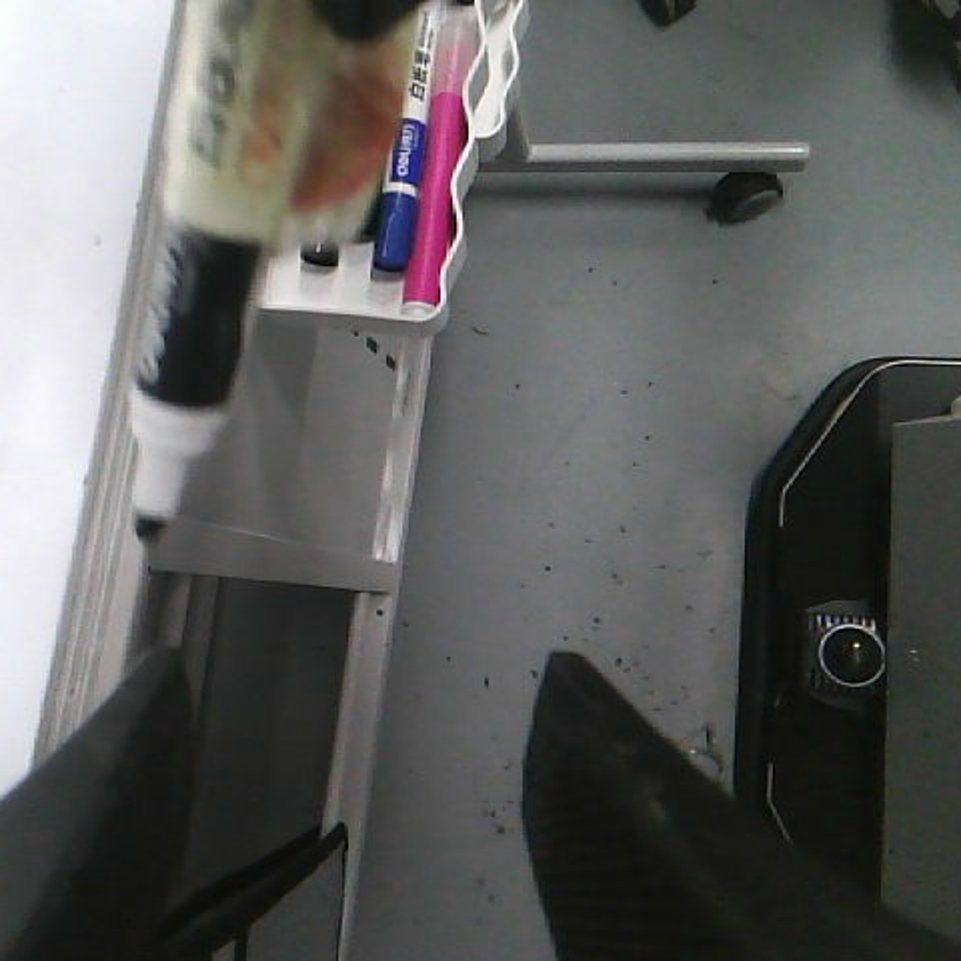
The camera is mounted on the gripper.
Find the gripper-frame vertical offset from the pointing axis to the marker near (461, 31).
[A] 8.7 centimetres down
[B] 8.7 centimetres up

B

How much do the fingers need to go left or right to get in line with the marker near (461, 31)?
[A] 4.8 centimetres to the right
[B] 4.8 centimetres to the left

A

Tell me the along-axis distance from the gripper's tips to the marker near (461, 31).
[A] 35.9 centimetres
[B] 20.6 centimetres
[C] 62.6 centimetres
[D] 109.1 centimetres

A

